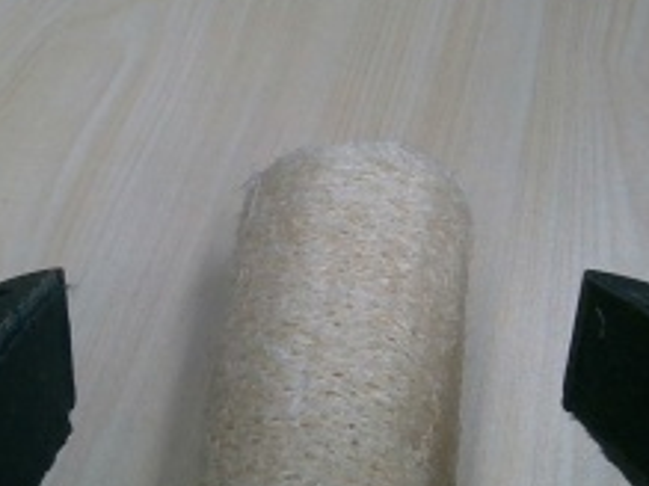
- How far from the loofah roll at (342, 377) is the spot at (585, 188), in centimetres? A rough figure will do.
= 11
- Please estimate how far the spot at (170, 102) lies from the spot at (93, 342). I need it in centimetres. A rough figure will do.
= 8
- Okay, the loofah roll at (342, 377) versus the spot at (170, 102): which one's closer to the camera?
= loofah roll at (342, 377)
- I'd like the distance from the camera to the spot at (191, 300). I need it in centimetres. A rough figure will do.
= 16
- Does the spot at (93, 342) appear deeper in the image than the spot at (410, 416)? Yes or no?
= Yes
